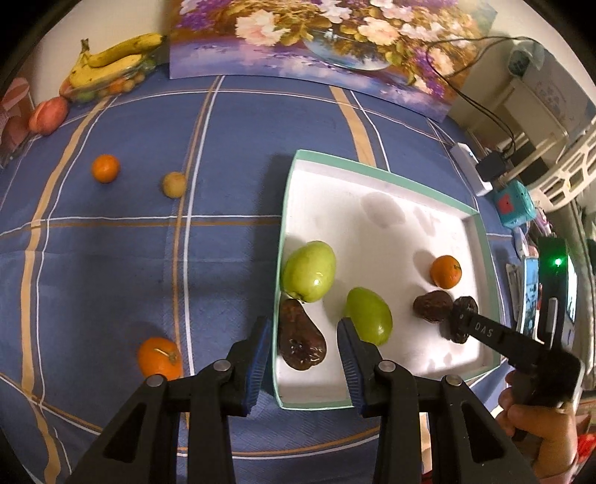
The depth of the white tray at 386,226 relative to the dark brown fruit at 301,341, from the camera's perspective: farther.
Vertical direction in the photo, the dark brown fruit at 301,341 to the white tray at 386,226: up.
